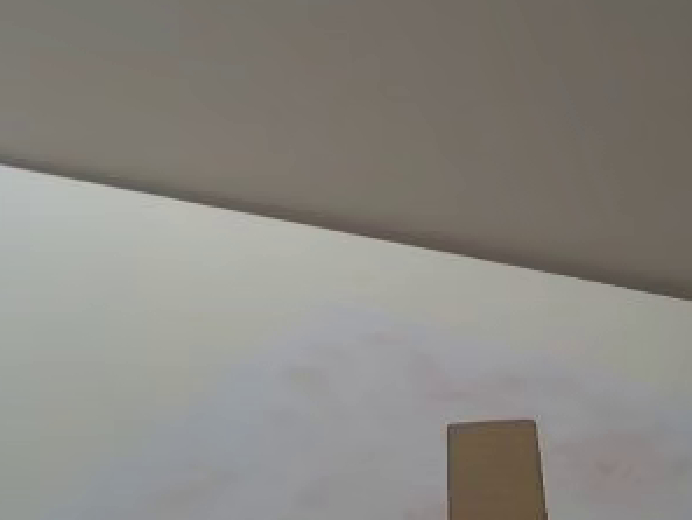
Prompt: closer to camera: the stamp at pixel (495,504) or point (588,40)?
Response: The stamp at pixel (495,504)

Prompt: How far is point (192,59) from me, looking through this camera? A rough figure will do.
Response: 52 centimetres

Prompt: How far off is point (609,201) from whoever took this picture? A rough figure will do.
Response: 44 centimetres

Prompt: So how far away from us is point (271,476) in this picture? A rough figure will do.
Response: 34 centimetres

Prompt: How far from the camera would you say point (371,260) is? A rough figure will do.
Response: 48 centimetres

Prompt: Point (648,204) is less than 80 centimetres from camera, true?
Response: Yes

